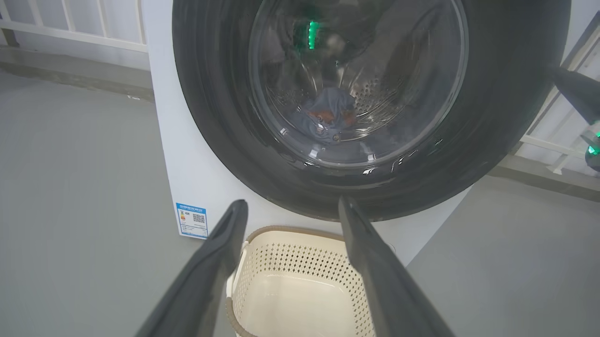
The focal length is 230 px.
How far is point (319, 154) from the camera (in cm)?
40.5
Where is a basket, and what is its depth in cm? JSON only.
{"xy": [300, 262], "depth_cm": 53.3}
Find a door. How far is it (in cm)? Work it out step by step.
Position in the image: (211, 93)
Endpoints: (190, 110), (537, 110)
Span in pixels = 537 − 190 = 347 px
Actual span ≈ 47.3 cm
Depth = focal length × actual span ÷ span in pixels = 230 × 47.3 ÷ 347 = 31.4 cm
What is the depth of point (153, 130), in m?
0.887
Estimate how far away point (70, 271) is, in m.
0.450
